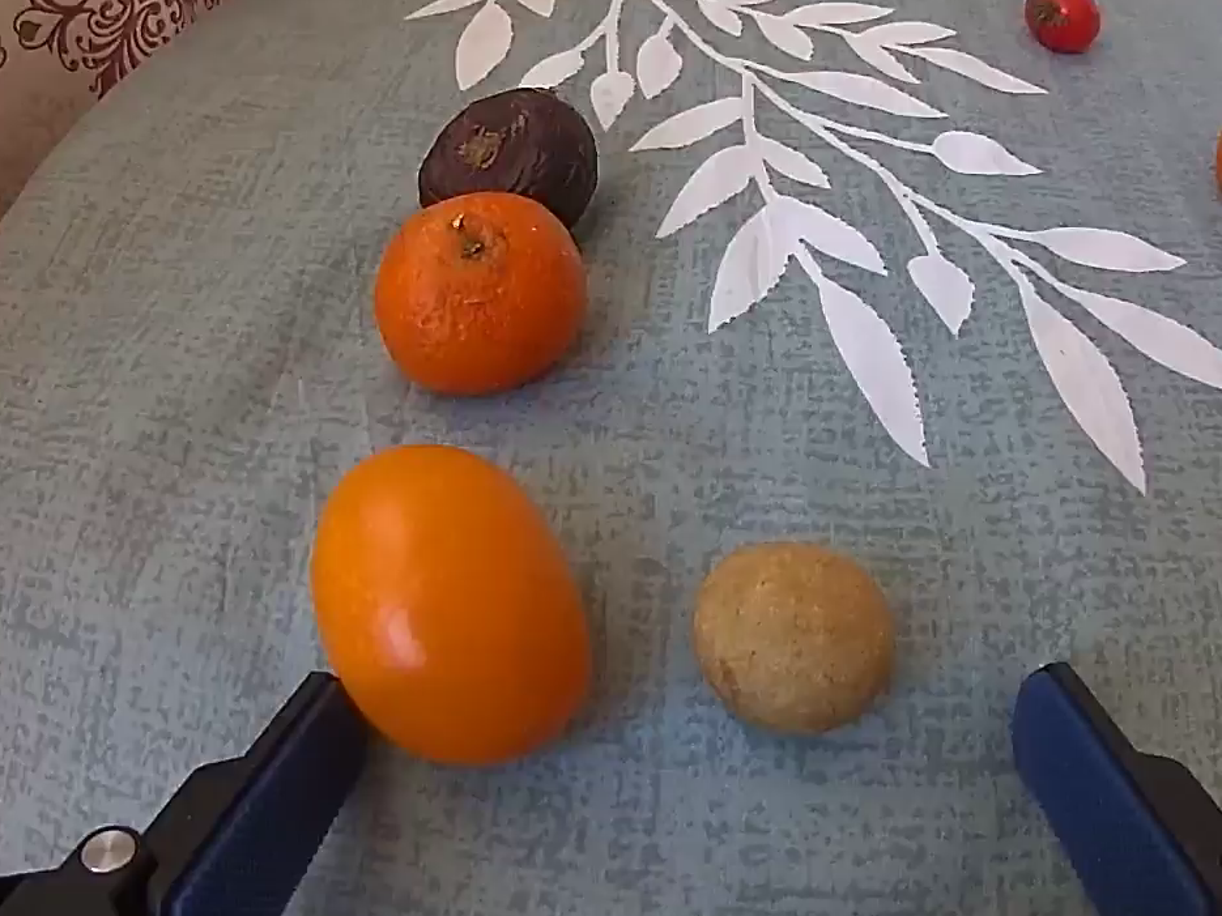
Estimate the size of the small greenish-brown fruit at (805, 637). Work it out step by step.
Actual size ≈ 2.6 cm
Edge pixels: (693, 637), (894, 637)
Size in the image = 894 − 693 = 201 px
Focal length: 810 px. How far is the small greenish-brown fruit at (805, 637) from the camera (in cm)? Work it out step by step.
Depth = focal length × actual size / size in the image = 810 × 2.6 / 201 = 10.5 cm
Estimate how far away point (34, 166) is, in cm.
26.2
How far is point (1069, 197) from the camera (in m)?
0.182
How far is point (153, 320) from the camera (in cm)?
14.8
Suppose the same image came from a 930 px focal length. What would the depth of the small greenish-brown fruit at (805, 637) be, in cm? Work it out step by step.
Depth = focal length × actual size / size in the image = 930 × 2.6 / 201 = 12.0 cm
